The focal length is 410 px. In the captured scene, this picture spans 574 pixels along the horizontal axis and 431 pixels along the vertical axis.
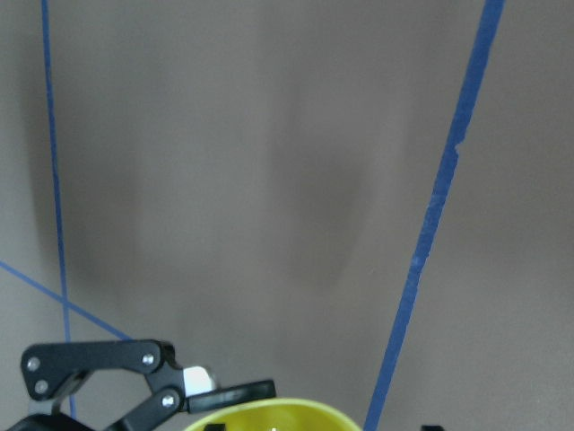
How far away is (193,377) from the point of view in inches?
7.37

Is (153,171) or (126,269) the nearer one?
(153,171)

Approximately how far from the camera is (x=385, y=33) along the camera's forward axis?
0.252m

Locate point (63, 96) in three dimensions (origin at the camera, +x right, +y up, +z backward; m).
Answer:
(-0.226, 0.118, -0.416)

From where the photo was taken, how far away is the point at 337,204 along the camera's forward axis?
0.298 m

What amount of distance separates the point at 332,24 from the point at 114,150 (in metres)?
0.245

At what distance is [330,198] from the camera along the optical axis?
300mm

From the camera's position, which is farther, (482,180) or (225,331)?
(225,331)

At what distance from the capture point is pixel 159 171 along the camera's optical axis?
37.8 centimetres

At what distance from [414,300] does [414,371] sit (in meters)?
0.058

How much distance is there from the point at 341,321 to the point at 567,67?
220 mm

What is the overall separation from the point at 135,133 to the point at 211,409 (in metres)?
0.276

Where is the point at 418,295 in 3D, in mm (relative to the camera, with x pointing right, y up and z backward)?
(91, -57, -287)

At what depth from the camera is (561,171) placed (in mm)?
227

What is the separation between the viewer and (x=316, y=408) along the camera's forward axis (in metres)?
0.167

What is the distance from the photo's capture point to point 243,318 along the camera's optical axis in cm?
37.6

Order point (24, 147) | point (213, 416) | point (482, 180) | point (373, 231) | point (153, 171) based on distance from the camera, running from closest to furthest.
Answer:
point (213, 416) → point (482, 180) → point (373, 231) → point (153, 171) → point (24, 147)

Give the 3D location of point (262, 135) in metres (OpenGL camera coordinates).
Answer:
(-0.019, 0.060, -0.314)

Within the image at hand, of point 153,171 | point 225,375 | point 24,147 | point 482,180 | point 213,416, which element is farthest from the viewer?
point 24,147

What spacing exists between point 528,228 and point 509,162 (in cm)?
4.1

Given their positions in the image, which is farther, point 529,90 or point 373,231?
point 373,231

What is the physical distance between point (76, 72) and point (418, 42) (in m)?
0.321

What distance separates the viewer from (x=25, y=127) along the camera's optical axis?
1.516ft
